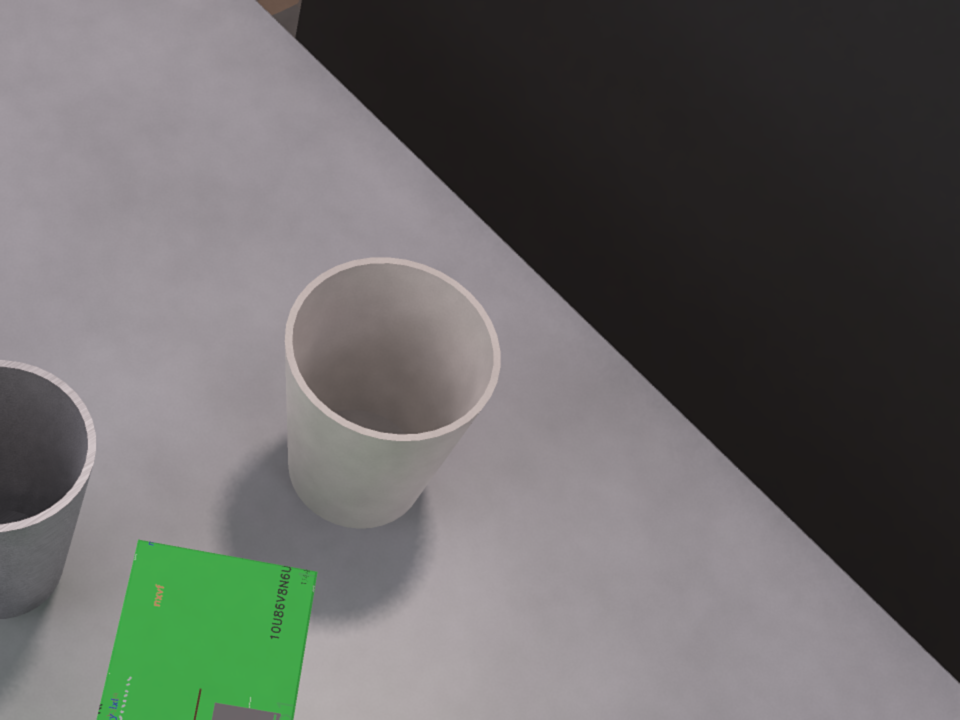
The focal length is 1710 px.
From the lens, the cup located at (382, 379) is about 0.771 metres away.
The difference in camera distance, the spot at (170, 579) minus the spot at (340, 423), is -0.122 metres.
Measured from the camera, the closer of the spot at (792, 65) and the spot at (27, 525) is the spot at (27, 525).
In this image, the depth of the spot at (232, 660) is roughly 0.535 metres.
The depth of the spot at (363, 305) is 0.732 metres.
